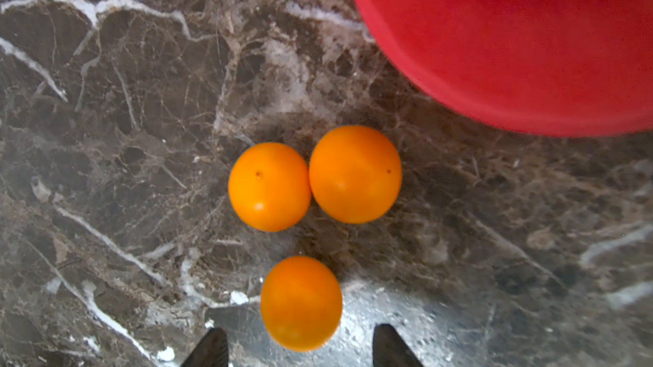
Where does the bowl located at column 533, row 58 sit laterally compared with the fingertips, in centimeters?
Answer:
right by 5.6 centimeters
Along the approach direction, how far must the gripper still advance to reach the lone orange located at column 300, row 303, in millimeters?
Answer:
approx. 11 millimeters
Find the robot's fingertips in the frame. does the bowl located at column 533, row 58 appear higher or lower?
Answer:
higher
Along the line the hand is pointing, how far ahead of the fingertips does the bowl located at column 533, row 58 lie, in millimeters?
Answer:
approx. 12 millimeters
